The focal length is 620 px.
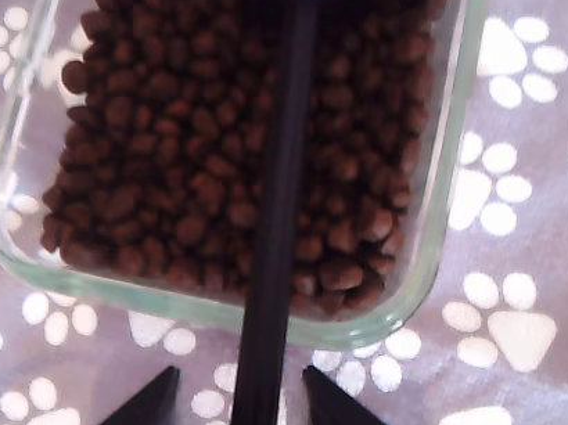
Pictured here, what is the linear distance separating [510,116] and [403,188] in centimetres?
7.2

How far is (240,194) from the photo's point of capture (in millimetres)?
174

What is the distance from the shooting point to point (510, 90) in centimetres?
21.5

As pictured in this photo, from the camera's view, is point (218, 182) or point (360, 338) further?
point (218, 182)

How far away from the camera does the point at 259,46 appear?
7.44 inches

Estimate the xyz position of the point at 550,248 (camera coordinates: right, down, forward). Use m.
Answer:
(0.082, 0.011, 0.201)

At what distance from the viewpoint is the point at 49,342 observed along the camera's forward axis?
211mm

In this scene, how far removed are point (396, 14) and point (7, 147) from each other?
4.49 inches

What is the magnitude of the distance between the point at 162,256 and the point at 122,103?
4.8cm

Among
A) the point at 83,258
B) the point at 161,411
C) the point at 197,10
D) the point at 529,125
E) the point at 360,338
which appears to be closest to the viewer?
the point at 161,411

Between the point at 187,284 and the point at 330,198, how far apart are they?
4.4cm

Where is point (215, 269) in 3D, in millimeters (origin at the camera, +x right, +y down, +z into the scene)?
(-18, 15, 164)

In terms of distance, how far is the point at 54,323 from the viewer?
21.2cm

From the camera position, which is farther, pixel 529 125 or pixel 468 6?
pixel 529 125

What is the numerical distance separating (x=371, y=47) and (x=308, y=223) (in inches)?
2.17

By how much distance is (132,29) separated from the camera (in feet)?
0.614

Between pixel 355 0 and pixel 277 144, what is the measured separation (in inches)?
2.20

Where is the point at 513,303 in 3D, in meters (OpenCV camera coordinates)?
(0.070, 0.028, 0.198)

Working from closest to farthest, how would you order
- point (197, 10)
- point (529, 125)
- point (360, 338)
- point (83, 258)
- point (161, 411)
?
point (161, 411), point (360, 338), point (83, 258), point (197, 10), point (529, 125)

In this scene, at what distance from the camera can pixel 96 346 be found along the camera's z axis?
0.209 metres

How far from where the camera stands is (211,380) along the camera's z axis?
201mm

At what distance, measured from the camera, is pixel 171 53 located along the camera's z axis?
7.29 inches

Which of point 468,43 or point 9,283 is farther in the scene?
point 9,283
